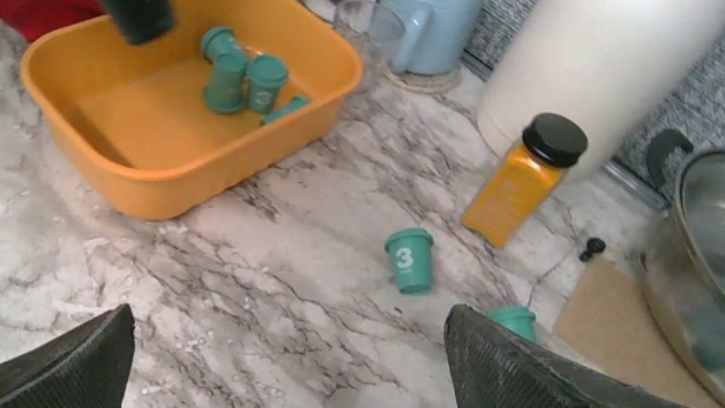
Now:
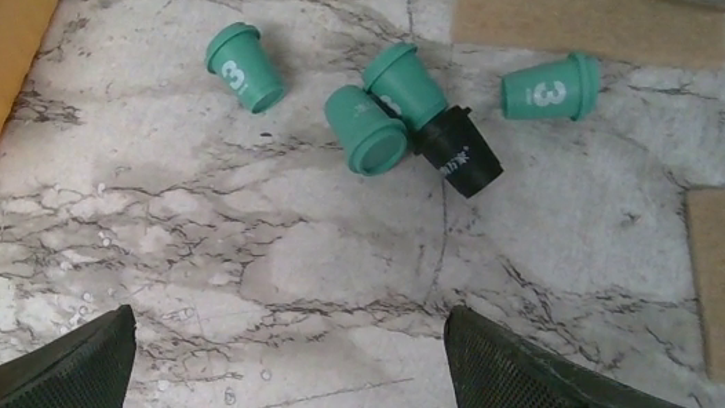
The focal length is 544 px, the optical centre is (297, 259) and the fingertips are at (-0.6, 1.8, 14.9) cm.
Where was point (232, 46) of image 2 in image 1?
[413, 240]
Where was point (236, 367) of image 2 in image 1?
out of view
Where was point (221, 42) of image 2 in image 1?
[407, 234]
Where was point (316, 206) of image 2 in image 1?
[410, 379]
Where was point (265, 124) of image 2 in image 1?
[401, 303]
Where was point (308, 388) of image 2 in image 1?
out of view
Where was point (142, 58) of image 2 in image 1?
[338, 211]
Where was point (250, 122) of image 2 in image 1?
[392, 295]
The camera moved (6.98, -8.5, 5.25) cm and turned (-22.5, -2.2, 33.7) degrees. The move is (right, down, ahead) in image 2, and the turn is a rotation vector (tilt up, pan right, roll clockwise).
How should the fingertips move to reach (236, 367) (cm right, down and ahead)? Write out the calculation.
In image 1: out of view, so can't triangulate
Estimated depth ≈ 28.6 cm
Right of the camera = (x - centre x) · depth / focal length = (236 - 297) · 28.6 / 544 = -3.2 cm
Down from the camera = (y - centre y) · depth / focal length = (367 - 259) · 28.6 / 544 = 5.7 cm
Offset = (right, down, depth) - fingertips = (-3.2, 5.7, 28.6) - (-0.6, 1.8, 14.9) = (-2.6, 3.9, 13.7) cm
Between the fingers? no
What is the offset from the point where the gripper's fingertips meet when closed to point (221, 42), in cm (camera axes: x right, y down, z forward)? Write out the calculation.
In image 1: (407, 234)
Lens distortion: small
With the camera's turn undone = (407, 234) rotated by (22.5, 2.2, -33.7) degrees = (339, -59)
Parallax in x = 339 - 221 = 118 px
Pixels from centre = 339 - 297 = 42 px
Depth = (focal length · move right - pixels from centre · move ahead) / parallax = (544 · 6.98 - 42 · 5.25) / 118 = (3797.12 - 220.5) / 118 = 3576.62 / 118 = 30.3 cm
Right of the camera = (x - centre x) · depth / focal length = (221 - 297) · 30.3 / 544 = -4.2 cm
Down from the camera = (y - centre y) · depth / focal length = (42 - 259) · 30.3 / 544 = -12.1 cm
Offset = (right, down, depth) - fingertips = (-4.2, -12.1, 30.3) - (-0.6, 1.8, 14.9) = (-3.6, -13.9, 15.4) cm
Between the fingers? no
